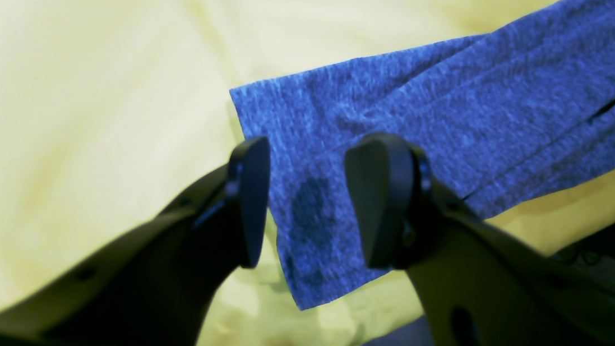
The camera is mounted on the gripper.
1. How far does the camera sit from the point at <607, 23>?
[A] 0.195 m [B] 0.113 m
A
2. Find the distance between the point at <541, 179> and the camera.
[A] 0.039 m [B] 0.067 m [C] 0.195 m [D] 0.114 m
C
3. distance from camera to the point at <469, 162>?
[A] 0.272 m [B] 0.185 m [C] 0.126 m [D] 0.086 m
B
